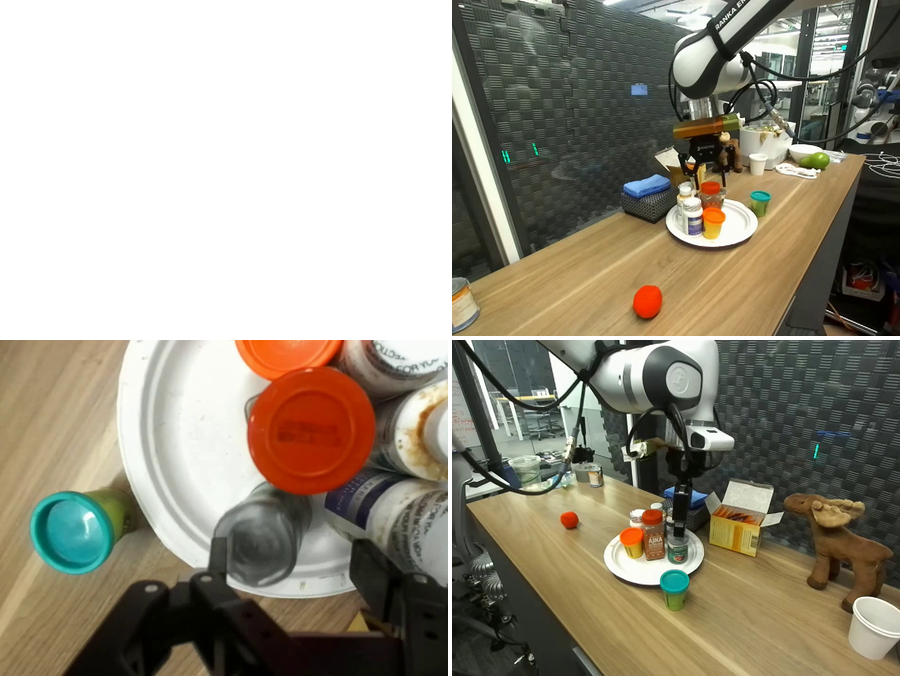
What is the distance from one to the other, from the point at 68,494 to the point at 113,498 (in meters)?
0.034

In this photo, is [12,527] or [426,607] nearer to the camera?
[426,607]

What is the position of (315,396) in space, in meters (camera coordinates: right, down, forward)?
(0.030, -0.037, 0.113)

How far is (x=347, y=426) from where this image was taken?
11.3 cm

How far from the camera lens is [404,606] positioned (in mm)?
98

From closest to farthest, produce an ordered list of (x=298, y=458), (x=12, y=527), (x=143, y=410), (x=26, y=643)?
(x=298, y=458), (x=143, y=410), (x=12, y=527), (x=26, y=643)

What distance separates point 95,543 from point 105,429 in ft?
0.274

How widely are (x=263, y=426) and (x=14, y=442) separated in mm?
216

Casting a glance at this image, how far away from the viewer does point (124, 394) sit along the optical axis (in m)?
0.209

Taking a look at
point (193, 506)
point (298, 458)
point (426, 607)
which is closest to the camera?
point (426, 607)

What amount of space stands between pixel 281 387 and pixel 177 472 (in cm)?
12.9

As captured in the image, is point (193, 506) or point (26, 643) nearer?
point (193, 506)

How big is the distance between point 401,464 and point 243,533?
7.3cm

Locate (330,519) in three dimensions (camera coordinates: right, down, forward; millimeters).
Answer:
(63, 7, 203)

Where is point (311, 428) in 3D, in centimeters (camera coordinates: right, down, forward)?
(3.0, -2.7, 11.5)

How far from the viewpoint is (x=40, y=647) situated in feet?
0.971

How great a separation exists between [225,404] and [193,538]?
9.0cm

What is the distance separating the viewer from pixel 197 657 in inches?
10.77

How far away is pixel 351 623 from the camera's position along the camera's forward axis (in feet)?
0.795

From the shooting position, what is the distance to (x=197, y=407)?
22.3cm

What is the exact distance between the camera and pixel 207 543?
23.1 cm

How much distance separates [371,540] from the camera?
154 millimetres

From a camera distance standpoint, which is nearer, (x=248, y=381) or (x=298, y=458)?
(x=298, y=458)
